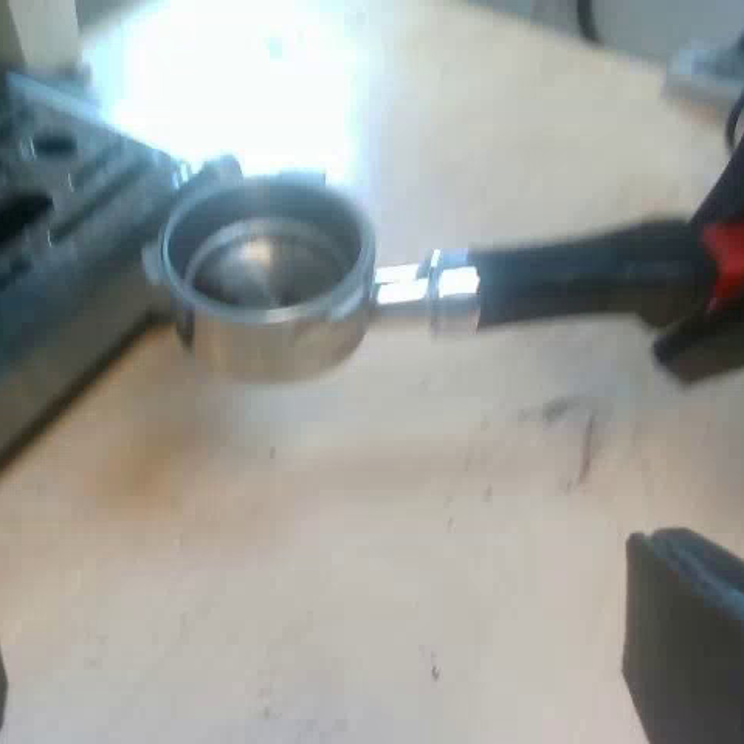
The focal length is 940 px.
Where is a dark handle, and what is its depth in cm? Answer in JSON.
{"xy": [650, 270], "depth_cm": 27.8}
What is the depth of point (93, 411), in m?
0.379
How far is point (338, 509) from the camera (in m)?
0.355
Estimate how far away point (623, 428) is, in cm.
38.9
